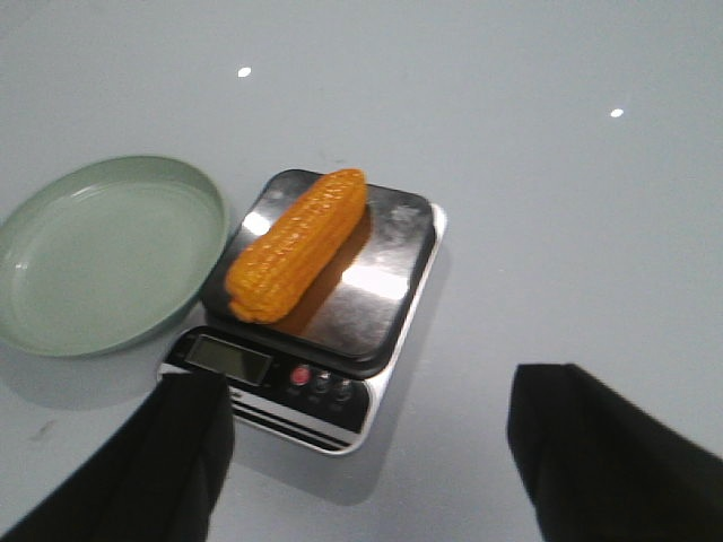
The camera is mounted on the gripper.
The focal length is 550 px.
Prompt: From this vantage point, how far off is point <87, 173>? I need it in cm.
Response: ~48.6 centimeters.

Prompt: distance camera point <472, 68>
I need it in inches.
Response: ~21.8 inches.

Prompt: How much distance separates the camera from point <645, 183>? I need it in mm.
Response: ~440 millimeters.

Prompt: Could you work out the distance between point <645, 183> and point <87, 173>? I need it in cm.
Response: ~46.3 centimeters.

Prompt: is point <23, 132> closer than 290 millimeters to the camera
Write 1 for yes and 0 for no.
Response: 0

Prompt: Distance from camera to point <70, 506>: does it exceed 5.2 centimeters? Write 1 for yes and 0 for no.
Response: 1

